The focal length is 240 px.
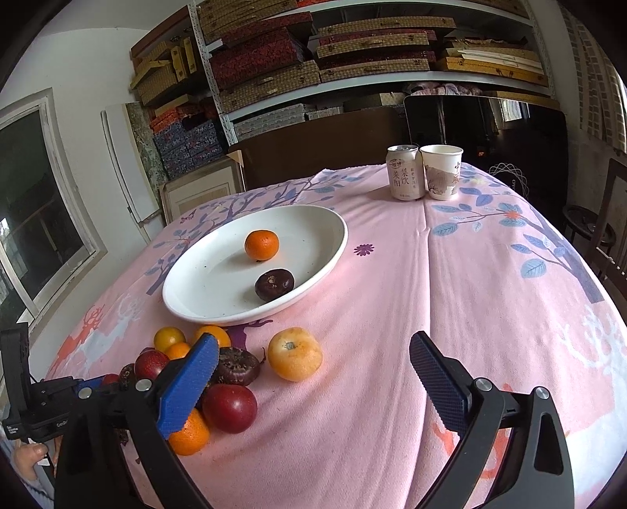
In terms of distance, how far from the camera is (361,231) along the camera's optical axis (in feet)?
1.096

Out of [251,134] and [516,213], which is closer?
[516,213]

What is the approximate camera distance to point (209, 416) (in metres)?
0.133

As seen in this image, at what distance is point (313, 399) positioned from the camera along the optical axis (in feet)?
0.524

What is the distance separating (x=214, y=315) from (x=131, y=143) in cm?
157.8

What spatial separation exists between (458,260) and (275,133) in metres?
1.139

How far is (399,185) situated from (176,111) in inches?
61.67

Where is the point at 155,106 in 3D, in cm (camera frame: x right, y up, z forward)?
(-110.6, 111.7, 111.8)

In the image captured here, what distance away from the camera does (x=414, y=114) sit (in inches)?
32.36

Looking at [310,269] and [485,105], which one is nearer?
[310,269]

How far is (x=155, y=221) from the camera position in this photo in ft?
4.382

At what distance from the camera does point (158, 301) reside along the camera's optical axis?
319 millimetres

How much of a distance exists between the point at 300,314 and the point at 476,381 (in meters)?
0.186

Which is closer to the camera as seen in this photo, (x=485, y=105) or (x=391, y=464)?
(x=391, y=464)

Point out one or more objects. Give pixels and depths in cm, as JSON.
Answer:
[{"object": "yellow-orange fruit", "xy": [294, 354], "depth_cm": 16.6}, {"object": "paper cup", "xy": [441, 171], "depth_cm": 31.8}, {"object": "can", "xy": [406, 172], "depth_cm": 35.0}]

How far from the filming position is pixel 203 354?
0.091 meters

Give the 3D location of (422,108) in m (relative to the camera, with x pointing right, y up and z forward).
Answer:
(0.458, 0.679, 0.795)

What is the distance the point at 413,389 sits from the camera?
14.3 cm
